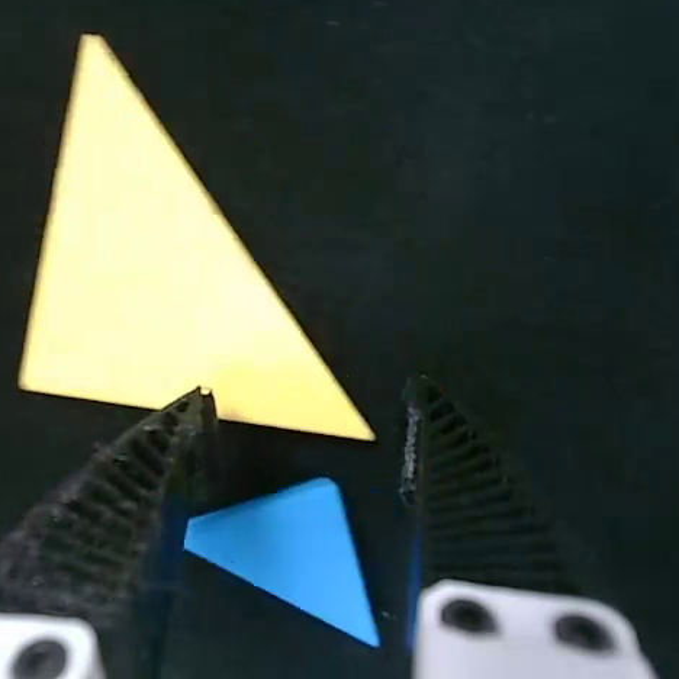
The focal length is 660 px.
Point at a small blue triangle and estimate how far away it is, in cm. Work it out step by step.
Pixel: (285, 541)
Edges: (277, 595), (335, 485)
Apparent size = sqrt((335 - 277)**2 + (595 - 485)**2) = 124 px
True size ~ 2.5 cm
Depth = focal length * true size / apparent size = 660 * 2.5 / 124 = 13.3 cm
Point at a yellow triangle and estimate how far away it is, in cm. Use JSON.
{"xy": [153, 305], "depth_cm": 13.7}
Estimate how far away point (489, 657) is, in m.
0.071
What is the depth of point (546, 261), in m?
0.143
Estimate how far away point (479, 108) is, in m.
0.143
